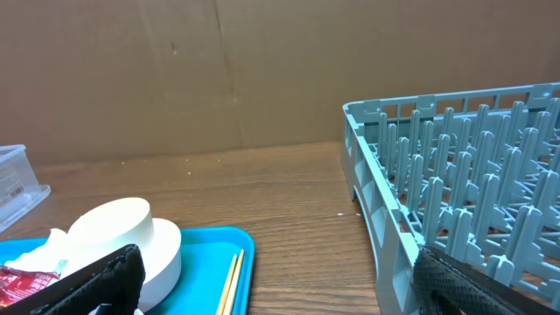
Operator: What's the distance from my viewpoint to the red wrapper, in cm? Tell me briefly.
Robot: The depth is 31.5 centimeters.
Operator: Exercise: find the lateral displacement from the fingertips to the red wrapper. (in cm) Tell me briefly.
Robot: Roughly 28.6 centimeters to the left for the red wrapper.
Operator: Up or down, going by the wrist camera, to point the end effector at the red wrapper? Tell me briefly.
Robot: Should be down.
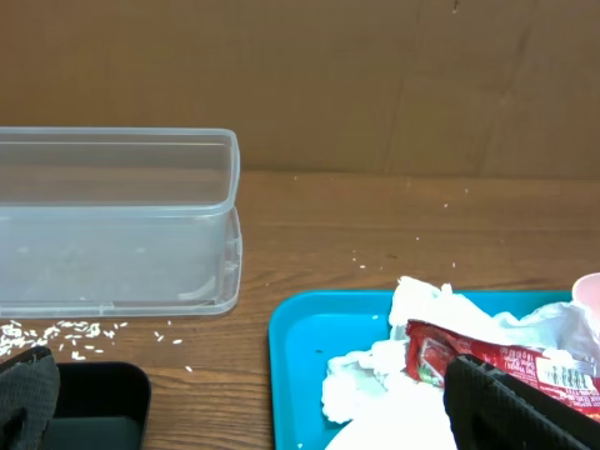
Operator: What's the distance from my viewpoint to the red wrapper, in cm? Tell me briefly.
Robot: The depth is 25.9 centimeters.
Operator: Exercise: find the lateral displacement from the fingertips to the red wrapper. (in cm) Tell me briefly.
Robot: Roughly 21.7 centimeters to the right for the red wrapper.
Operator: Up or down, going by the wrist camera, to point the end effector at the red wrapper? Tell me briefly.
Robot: Should be down.
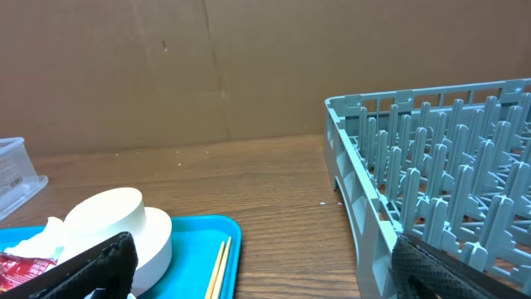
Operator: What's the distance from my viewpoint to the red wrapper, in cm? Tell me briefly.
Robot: The depth is 31.5 centimeters.
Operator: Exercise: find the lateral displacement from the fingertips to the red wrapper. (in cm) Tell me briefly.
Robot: Roughly 28.6 centimeters to the left for the red wrapper.
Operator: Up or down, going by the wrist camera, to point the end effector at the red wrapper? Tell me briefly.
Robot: Should be down.
